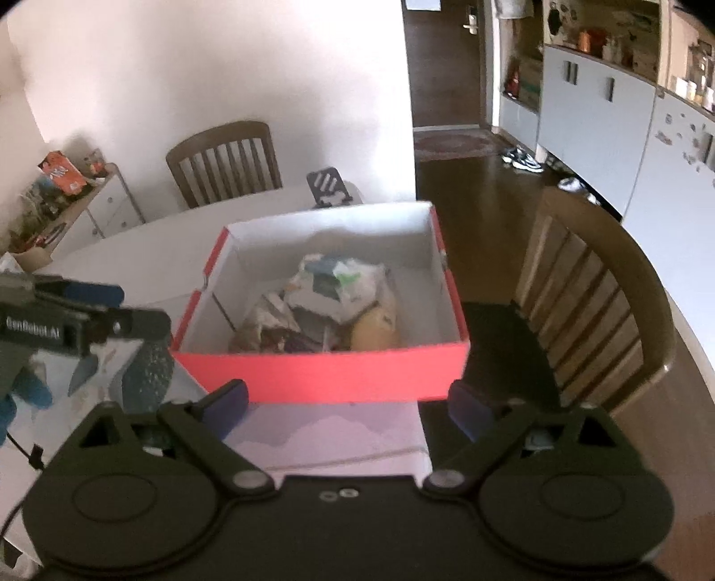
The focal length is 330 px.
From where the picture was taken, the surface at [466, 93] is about 2.42 m away.
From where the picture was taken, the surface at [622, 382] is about 0.41 m away.
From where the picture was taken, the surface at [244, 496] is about 0.05 m away.
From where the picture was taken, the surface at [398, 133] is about 1.24 m away.
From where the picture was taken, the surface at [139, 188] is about 1.24 m away.
